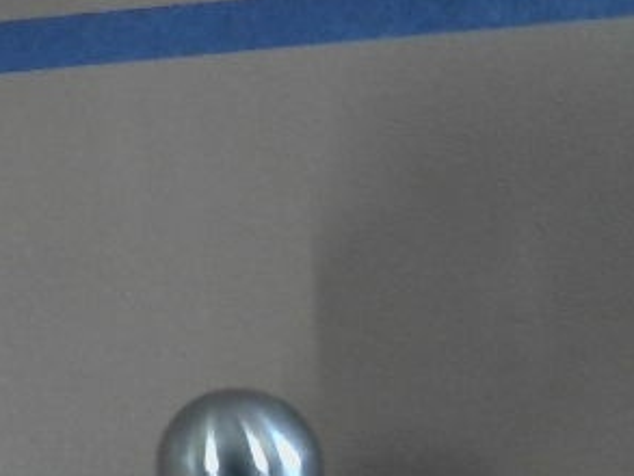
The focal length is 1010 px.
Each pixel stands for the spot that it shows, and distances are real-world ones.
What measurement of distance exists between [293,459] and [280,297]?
35 millimetres

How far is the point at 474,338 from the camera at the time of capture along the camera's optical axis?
0.619 ft

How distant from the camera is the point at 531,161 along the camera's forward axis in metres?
0.186

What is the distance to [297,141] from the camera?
0.185 meters

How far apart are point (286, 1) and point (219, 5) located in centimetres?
1.2

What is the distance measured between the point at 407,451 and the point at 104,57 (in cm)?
9.1

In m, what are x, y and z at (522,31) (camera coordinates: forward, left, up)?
(0.184, -0.036, 0.037)

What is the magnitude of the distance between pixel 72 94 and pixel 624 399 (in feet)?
0.373

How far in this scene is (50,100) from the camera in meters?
0.183

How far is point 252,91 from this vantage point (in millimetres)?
184

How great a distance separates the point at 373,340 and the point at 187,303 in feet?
0.114

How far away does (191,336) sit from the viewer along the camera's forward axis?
18.7 centimetres

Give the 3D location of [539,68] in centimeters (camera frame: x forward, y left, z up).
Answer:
(18.5, -3.9, 3.0)

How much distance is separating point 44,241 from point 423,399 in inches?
2.97

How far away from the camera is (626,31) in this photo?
18.5 cm

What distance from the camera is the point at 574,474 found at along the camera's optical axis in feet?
0.627

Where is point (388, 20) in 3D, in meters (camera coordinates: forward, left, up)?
(0.183, -0.013, 0.039)

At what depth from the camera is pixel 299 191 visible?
18.6cm
